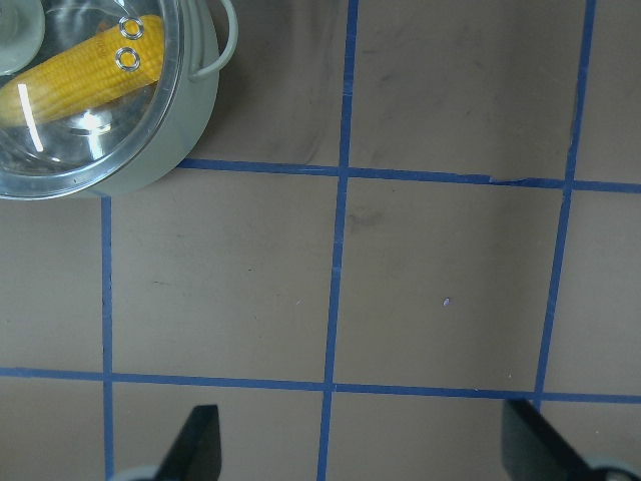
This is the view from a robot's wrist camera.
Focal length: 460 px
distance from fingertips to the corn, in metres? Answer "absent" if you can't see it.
0.349 m
